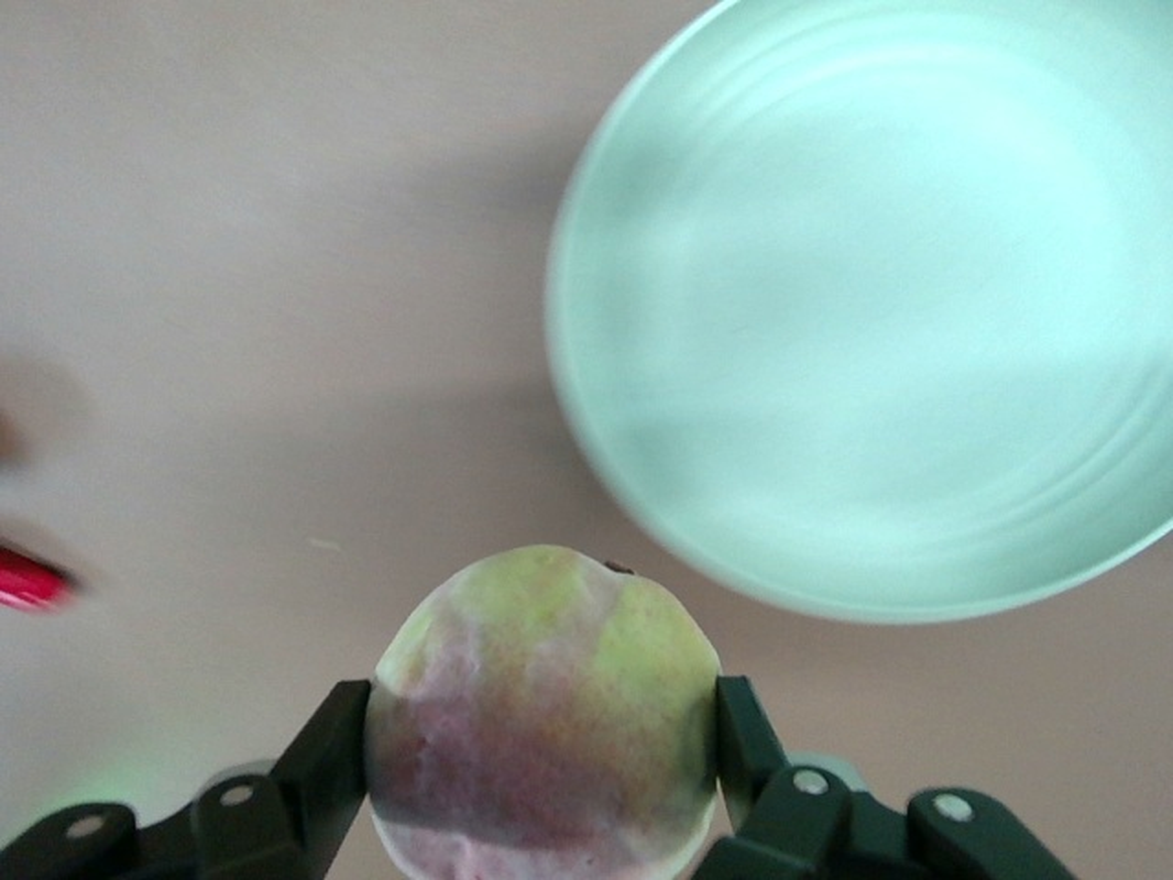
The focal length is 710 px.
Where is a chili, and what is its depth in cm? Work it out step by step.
Location: (28, 576)
Edges: (21, 609), (38, 558)
Apparent size = √((38 − 21)² + (609 − 558)²) = 54 px
Actual size ≈ 3.6 cm
Depth = focal length × actual size / apparent size = 710 × 3.6 / 54 = 47.3 cm
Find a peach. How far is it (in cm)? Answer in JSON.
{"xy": [545, 715], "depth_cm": 12.4}
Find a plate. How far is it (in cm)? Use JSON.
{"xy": [862, 310], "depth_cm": 24.8}
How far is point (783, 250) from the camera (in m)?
0.249
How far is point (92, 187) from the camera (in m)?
0.345
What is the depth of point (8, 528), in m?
0.501
